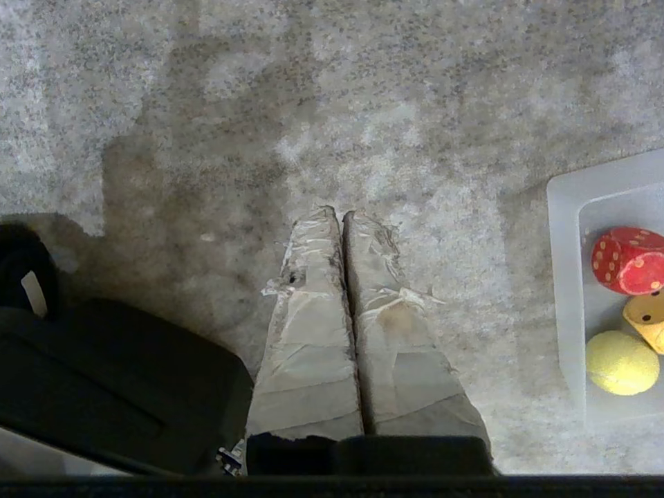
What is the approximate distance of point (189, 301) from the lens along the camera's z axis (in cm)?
48.7

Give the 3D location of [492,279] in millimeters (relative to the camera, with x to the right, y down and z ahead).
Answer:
(165, 32, 475)

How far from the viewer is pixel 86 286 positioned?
1.568 feet

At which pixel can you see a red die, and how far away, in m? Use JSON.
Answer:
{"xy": [632, 260], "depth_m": 0.424}

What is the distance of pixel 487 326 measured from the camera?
0.505m

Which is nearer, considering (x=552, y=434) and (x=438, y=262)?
(x=438, y=262)

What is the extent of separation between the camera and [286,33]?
36.3 cm

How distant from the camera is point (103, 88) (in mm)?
381

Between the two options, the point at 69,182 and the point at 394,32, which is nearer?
the point at 394,32

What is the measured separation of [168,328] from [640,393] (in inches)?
19.65

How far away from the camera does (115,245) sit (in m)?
0.454

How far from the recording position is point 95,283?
1.562ft

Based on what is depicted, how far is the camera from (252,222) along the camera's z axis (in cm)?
44.2

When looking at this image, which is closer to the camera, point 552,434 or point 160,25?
point 160,25

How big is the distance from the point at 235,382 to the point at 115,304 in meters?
0.151

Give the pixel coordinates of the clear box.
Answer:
(563, 277)

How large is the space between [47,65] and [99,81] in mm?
46

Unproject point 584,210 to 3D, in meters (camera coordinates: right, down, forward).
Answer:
(0.239, -0.036, 0.440)

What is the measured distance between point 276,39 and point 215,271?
236 mm
